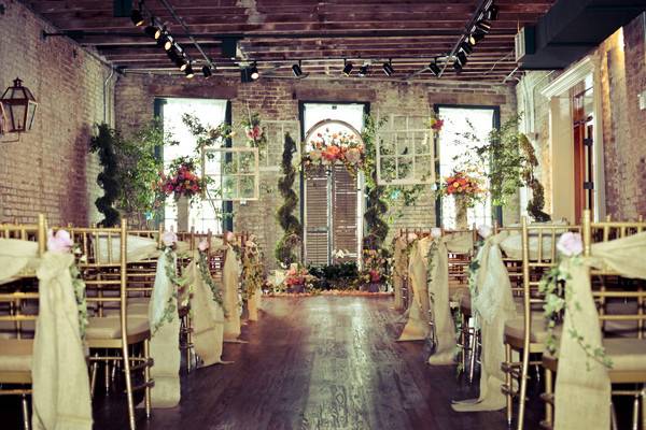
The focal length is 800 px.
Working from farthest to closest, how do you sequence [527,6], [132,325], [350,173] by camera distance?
[350,173] → [527,6] → [132,325]

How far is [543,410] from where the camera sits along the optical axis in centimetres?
454

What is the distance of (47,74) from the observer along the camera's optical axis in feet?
33.6

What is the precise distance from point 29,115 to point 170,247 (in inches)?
187

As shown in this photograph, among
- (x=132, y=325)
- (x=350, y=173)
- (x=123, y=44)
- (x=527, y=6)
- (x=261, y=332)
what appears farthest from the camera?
(x=350, y=173)

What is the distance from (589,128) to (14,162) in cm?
732

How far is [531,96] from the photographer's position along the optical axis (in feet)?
43.9

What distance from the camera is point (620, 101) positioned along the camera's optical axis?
903 centimetres

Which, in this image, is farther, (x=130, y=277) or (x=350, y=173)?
(x=350, y=173)

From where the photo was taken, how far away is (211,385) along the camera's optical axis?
5.40 meters

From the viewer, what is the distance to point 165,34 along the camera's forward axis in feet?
32.5

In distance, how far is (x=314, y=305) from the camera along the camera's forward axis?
35.4 feet

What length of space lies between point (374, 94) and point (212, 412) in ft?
33.5

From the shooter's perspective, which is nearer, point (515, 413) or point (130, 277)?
point (515, 413)

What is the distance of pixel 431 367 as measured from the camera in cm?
598

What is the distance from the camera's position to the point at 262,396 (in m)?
5.00

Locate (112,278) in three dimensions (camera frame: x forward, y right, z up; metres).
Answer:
(6.15, -1.61, -0.49)

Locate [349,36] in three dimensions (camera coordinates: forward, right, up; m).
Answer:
(10.93, 0.36, 2.44)

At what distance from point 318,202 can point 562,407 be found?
35.4 ft

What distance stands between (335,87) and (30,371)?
11156 millimetres

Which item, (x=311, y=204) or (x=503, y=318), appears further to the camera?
(x=311, y=204)

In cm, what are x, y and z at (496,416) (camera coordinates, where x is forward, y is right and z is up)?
(443, 96, -111)

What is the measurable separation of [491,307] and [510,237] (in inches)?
16.9
